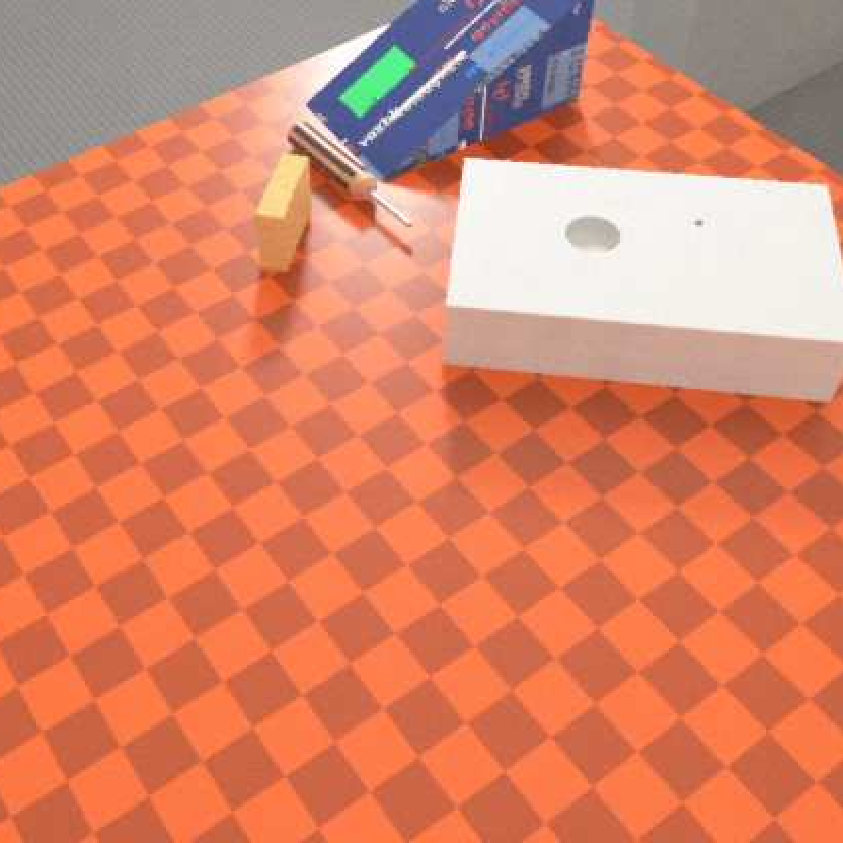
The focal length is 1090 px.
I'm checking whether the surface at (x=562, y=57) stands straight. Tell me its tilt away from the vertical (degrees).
0 deg
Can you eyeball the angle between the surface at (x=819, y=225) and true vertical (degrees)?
90 deg
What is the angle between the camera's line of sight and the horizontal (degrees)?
53 deg
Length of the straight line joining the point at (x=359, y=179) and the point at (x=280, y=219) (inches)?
3 inches
